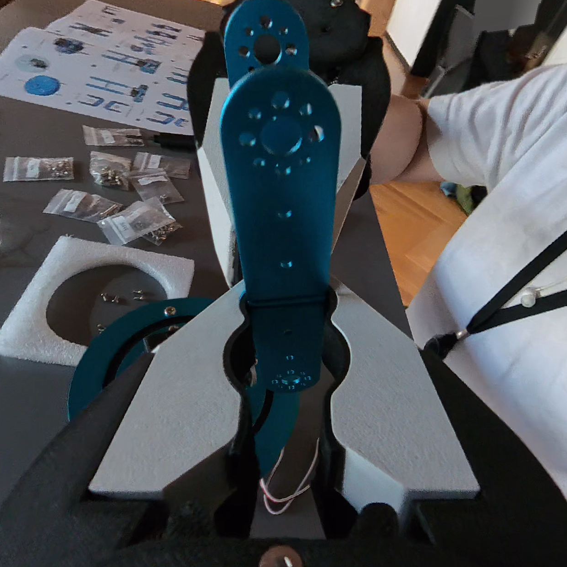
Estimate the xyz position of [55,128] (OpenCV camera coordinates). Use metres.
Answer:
(-0.270, -0.179, 0.461)

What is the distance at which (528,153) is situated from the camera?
1.161 ft

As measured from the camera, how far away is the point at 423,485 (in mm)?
61

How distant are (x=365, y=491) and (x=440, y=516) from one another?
0.53 inches

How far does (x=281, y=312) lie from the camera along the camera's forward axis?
0.118 m

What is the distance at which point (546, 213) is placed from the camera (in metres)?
0.329

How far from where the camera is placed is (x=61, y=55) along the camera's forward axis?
1.832 feet

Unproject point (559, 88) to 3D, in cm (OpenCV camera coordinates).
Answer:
(25.4, -17.6, 34.9)

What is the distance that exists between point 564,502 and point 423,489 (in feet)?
0.076

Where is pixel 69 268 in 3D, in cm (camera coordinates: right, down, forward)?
(-17.9, -1.0, 31.5)

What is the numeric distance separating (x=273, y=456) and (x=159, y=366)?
12.0 centimetres

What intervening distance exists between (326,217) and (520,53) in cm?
408.4

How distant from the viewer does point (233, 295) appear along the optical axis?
119 millimetres

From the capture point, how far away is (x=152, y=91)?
56.4 centimetres

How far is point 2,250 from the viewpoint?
32.5 cm

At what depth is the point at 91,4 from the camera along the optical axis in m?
0.745

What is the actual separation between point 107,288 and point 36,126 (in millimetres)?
267
